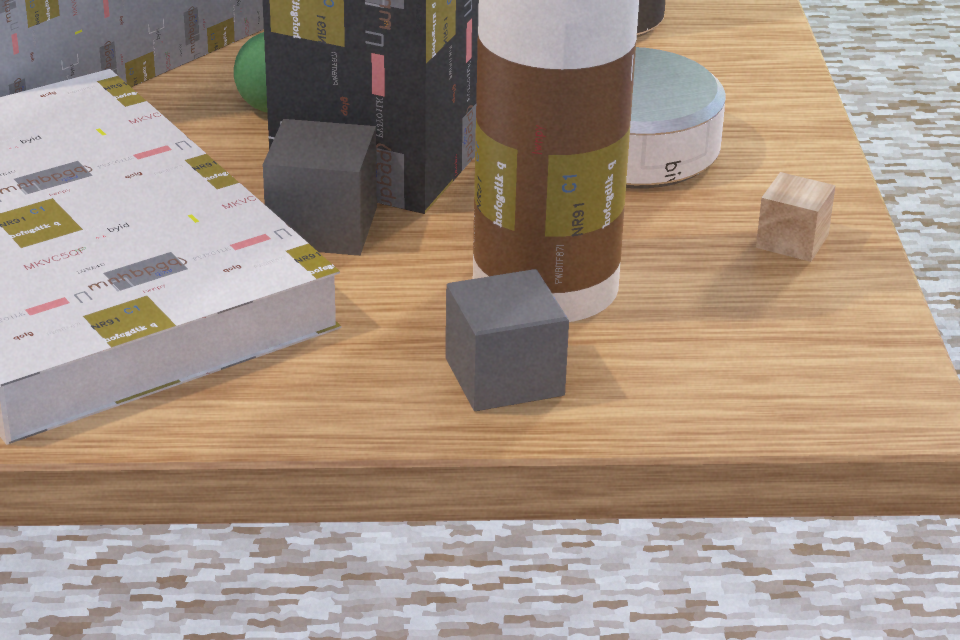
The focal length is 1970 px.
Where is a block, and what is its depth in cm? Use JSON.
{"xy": [795, 216], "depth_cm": 85.2}
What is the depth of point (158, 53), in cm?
98.9
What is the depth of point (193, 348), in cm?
77.3
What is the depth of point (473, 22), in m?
0.887
